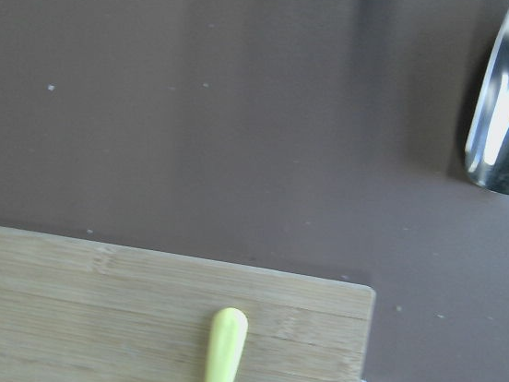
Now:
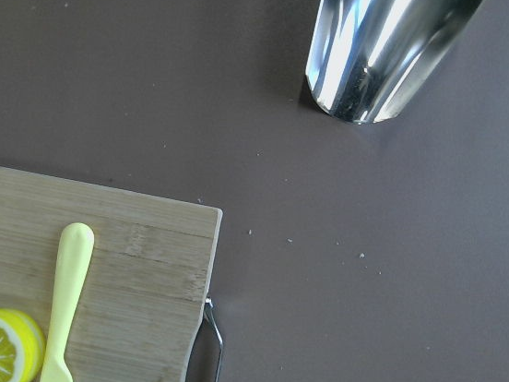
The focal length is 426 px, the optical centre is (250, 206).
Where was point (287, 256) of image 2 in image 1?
[437, 332]
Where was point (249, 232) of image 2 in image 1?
[397, 308]
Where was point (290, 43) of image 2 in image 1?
[435, 114]
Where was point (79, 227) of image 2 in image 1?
[233, 313]
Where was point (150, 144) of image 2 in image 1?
[292, 220]
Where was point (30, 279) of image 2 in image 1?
[179, 364]
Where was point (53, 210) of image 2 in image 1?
[201, 294]
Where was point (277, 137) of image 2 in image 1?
[424, 211]
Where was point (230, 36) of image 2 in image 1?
[373, 109]
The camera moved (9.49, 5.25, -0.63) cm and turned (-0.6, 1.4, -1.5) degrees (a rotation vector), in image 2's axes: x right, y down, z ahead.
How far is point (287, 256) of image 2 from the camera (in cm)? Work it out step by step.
Same point in image 1: (437, 332)
Lens distortion: small
Without the rotation = (437, 332) rotated by (0.6, -1.4, 1.5) degrees = (421, 331)
Disparity in x = 421 - 287 = 134 px
Pixels from centre = 421 - 250 = 171 px
Depth = (focal length · move right - pixels from centre · move ahead) / disparity = (426 · 9.49 - 171 · (-0.63)) / 134 = (4042.74 - (-107.73)) / 134 = 4150.47 / 134 = 31.0 cm
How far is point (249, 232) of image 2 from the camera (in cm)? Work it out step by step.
Same point in image 1: (397, 308)
Lens distortion: small
Without the rotation = (397, 308) rotated by (0.6, -1.4, 1.5) degrees = (382, 306)
Disparity in x = 382 - 249 = 133 px
Pixels from centre = 382 - 250 = 132 px
Depth = (focal length · move right - pixels from centre · move ahead) / disparity = (426 · 9.49 - 132 · (-0.63)) / 133 = (4042.74 - (-83.16)) / 133 = 4125.9 / 133 = 31.0 cm
